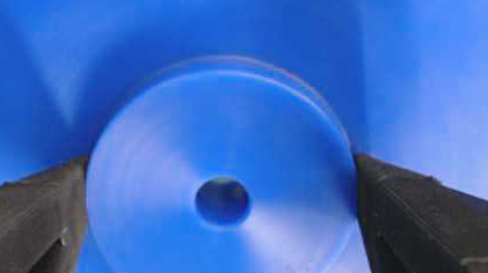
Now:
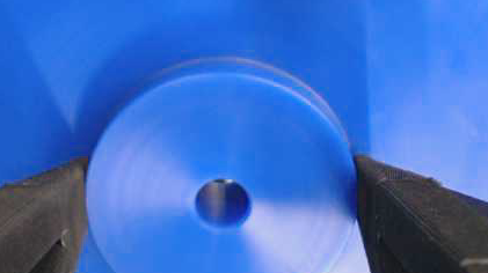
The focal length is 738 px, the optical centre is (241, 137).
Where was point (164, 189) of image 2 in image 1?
moved
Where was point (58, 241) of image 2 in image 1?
on the gripper
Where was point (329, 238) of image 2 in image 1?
moved
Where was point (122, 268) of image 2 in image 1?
moved
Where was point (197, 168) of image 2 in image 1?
moved
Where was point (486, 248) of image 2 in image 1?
on the gripper
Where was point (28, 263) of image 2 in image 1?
on the gripper
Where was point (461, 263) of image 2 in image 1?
on the gripper
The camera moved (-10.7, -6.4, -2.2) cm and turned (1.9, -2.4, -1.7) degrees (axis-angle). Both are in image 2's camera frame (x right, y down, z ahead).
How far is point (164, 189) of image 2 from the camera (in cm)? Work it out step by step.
Match in image 1: it moved, so can't triangulate
Depth ≈ 16.4 cm
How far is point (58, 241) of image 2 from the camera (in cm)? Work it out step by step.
Match in image 1: it moves with the camera, so can't triangulate
Depth ≈ 14.2 cm
